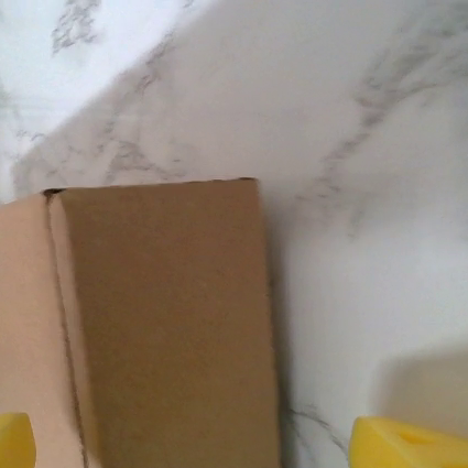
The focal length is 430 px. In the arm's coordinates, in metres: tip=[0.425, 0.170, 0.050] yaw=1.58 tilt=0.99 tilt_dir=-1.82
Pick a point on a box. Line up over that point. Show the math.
Box: at (119, 300)
Where the gripper would land: (250, 412)
Error right in the picture ≈ -0.010 m
Error up in the picture ≈ 0.030 m
Picture right, in the arm's axes = (cos(yaw), sin(yaw)) = (cos(1.58), sin(1.58)) = (-0.009, 1.000)
Picture up, in the arm's axes = (-sin(yaw), cos(yaw)) = (-1.000, -0.009)
Move = error right × picture right + error up × picture up = -0.010 × (-0.009, 1.000) + 0.030 × (-1.000, -0.009) = (-0.030, -0.010) m
Goal = tip + move = (0.425, 0.170) + (-0.030, -0.010) = (0.395, 0.160) m
Distance to move = √((-0.030)² + (-0.010)²) = 0.032 m
Lined up already (within 0.02 m)? 0.032 ≥ 0.02, so no
